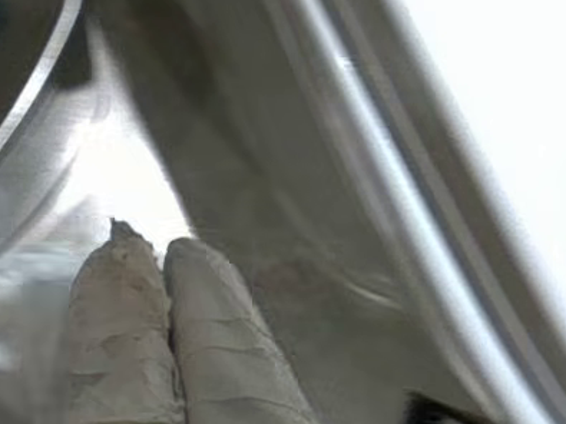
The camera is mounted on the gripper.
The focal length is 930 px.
**Depth of pixel [522, 295] from the viewer?**
approx. 25.8 cm

**Tell me how far into the scene pixel [480, 136] sits, measured from the camera.**
approx. 25.3 cm

**Tell which is farther away: pixel [565, 374] or pixel [26, 50].**
pixel [26, 50]

